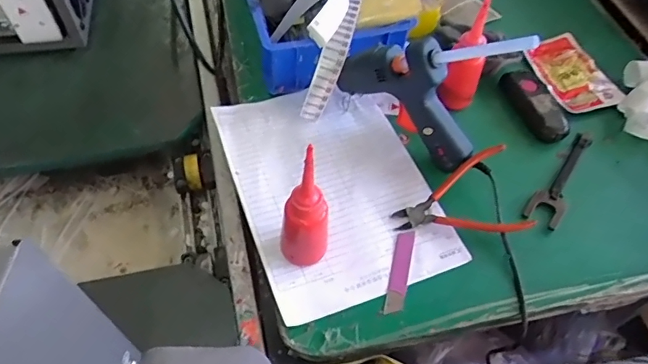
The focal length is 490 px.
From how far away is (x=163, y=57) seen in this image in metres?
0.684

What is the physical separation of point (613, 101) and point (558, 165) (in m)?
0.128

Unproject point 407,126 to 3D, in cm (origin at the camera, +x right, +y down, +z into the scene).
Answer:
(10.2, -6.8, 59.3)

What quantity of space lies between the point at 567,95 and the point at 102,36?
0.660m

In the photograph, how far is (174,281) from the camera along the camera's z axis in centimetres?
49.9

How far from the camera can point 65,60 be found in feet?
2.292

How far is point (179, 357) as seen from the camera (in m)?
0.244

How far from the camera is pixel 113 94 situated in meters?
0.674

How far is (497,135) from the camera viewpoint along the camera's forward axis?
0.623 metres

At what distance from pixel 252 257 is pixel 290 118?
195mm

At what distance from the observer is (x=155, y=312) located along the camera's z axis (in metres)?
0.471

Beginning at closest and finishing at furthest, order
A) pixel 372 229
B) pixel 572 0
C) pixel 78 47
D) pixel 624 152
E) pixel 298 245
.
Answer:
pixel 298 245 → pixel 372 229 → pixel 624 152 → pixel 78 47 → pixel 572 0

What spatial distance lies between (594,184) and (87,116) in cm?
65.5

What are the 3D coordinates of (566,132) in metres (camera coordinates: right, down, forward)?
(0.299, -0.061, 0.599)

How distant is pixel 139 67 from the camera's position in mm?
682

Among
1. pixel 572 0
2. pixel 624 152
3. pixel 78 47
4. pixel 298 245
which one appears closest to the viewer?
pixel 298 245

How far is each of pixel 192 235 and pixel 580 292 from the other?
17.25 inches

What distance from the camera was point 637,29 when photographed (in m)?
0.789

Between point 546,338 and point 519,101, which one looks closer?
point 519,101

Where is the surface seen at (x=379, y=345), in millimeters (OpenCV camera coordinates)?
(53, 158, 471)

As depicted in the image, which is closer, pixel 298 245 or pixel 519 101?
pixel 298 245

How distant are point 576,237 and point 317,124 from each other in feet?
1.079

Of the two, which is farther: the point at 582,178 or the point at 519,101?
the point at 519,101
